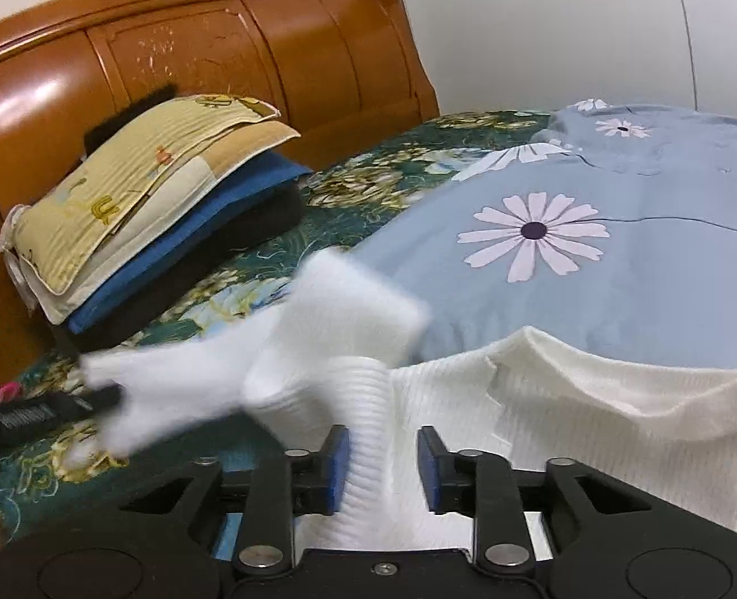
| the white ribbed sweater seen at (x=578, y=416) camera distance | 0.173 m |
